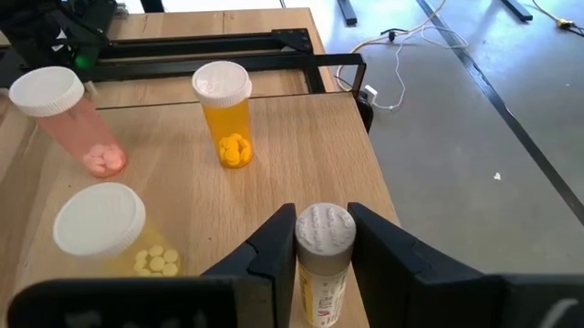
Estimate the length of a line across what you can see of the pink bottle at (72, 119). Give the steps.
Real span ≈ 2.6 cm
Endpoints: (55, 139), (90, 101)
Span in pixels = √((90 − 55)² + (139 − 101)²) = 52 px
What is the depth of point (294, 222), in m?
0.09
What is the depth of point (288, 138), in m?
0.20
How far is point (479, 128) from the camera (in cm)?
158.8
